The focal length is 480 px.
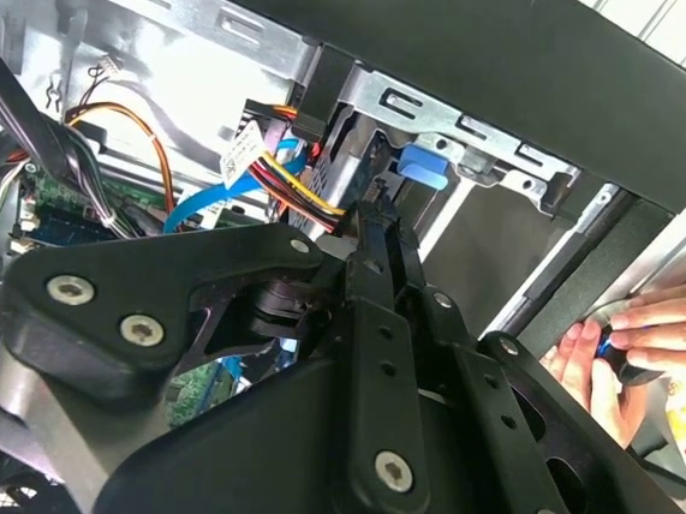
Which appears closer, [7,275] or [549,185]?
[7,275]

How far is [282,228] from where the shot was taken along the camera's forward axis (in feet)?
0.376

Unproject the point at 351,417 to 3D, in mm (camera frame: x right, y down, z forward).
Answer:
(1, 23, 68)

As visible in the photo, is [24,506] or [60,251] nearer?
[60,251]

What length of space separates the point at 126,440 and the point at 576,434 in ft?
0.275

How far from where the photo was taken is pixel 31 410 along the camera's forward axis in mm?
67

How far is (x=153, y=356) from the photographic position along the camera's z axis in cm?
6.7

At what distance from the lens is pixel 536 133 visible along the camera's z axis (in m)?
0.138

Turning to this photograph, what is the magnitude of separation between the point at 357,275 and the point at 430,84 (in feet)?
0.184

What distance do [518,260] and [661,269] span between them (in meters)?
0.288

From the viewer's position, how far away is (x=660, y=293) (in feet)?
1.313

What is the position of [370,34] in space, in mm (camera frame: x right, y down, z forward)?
(7, -56, 120)

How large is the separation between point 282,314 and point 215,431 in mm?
47

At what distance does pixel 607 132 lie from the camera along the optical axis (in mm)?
140

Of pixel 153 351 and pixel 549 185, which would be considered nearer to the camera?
pixel 153 351

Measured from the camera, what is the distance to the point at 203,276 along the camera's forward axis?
86 millimetres

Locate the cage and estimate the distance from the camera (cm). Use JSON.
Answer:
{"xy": [442, 112], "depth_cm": 13.7}

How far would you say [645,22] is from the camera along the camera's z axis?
0.291 metres
